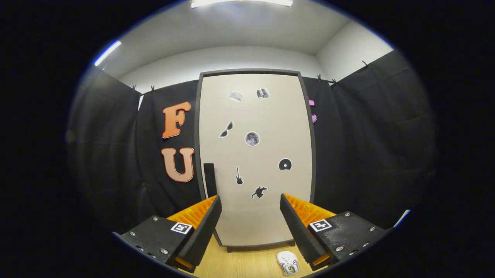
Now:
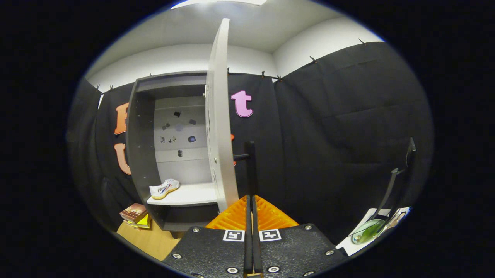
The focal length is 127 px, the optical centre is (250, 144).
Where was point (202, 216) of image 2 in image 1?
hidden
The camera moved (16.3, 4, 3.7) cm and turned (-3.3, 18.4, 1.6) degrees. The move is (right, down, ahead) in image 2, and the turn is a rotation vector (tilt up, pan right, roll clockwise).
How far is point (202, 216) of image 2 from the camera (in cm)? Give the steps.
In image 1: hidden, so can't triangulate
Depth by eye: about 54.4 cm
